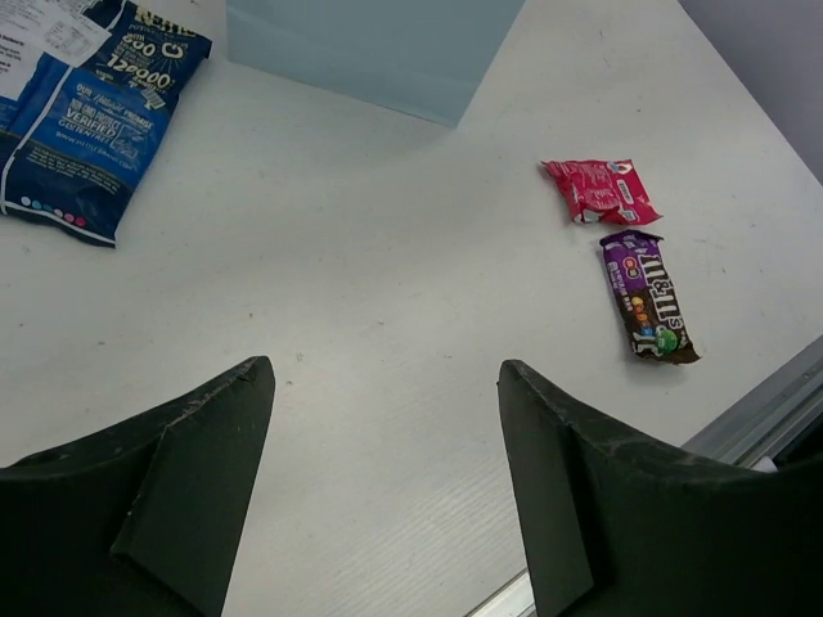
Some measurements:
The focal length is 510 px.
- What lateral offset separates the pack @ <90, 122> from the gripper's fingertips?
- 20.9 cm left
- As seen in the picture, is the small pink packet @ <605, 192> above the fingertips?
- yes
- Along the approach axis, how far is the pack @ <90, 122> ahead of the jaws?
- about 23.4 cm
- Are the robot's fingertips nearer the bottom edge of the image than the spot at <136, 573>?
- no
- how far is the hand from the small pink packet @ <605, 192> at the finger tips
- about 39.6 cm
